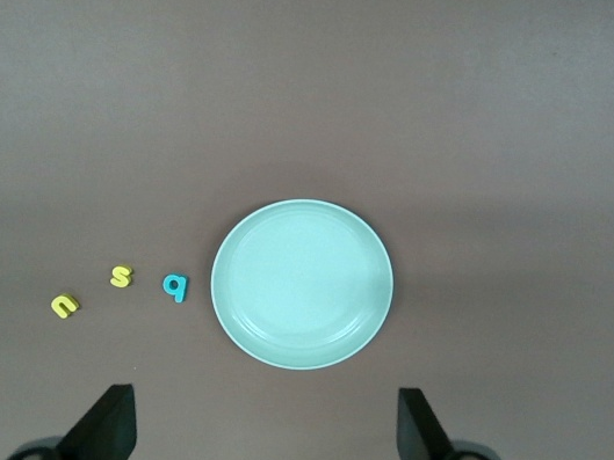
- The green plate at column 302, row 284 closer than 20 centimetres to the lens?
- No.
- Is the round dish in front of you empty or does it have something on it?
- It's empty
- Which is farther out, the point at column 80, row 11 or the point at column 464, row 355?
- The point at column 464, row 355.
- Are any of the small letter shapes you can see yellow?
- Yes, two are yellow
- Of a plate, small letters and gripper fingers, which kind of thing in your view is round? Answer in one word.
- Plate
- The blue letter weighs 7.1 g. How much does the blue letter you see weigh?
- 7.1 g
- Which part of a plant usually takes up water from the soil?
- The roots
